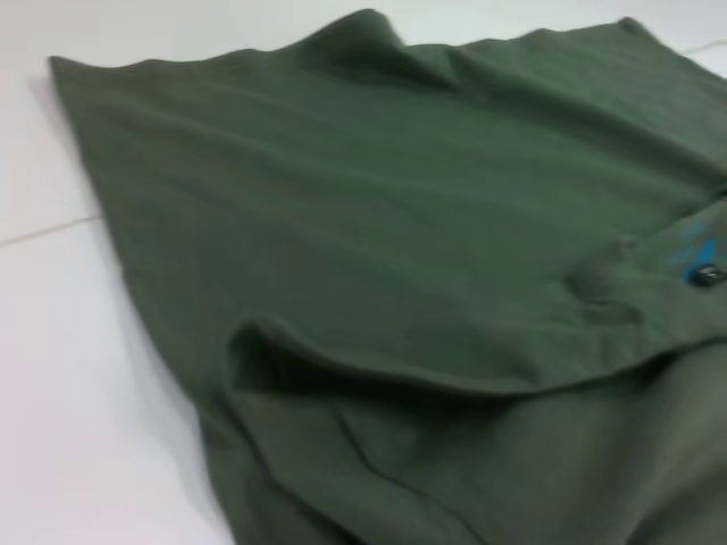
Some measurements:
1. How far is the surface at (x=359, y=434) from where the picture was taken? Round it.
27 centimetres
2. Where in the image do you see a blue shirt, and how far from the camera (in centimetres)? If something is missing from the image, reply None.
None
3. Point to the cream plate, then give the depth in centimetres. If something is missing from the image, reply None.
None
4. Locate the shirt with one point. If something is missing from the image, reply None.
(x=397, y=227)
